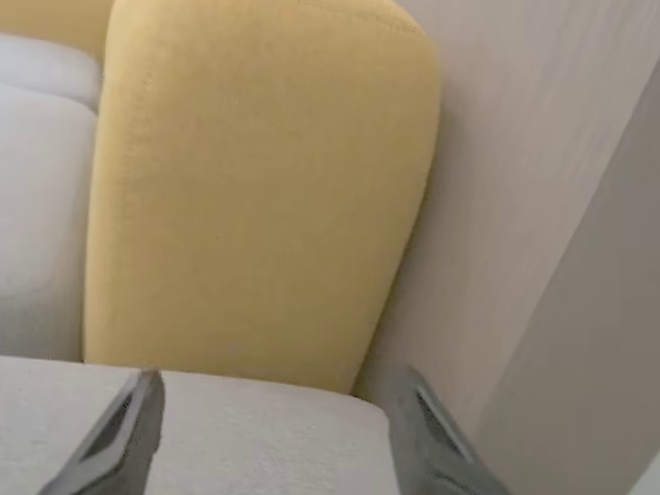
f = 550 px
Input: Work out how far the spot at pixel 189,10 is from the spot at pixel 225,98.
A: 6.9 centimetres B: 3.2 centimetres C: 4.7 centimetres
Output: A
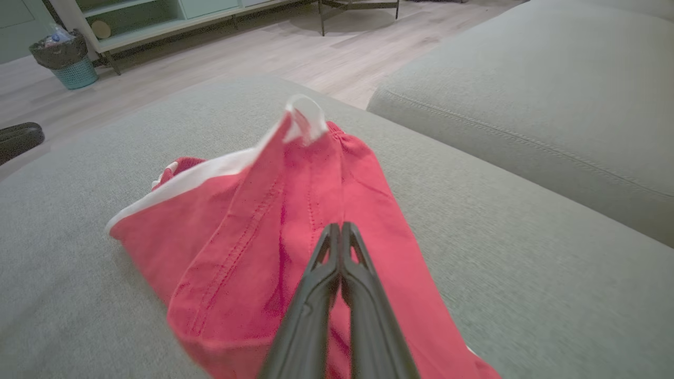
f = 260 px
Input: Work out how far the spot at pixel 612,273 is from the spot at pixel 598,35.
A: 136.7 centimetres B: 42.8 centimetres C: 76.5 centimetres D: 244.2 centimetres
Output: C
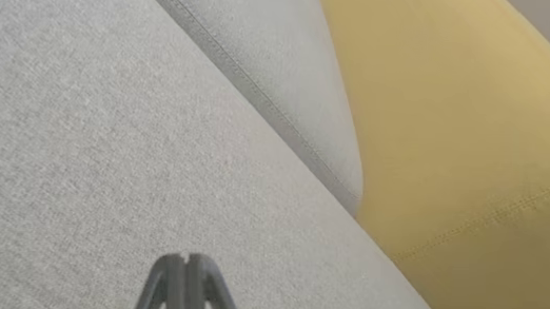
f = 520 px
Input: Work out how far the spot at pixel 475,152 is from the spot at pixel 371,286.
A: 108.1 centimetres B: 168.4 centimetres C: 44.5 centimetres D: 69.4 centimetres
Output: C
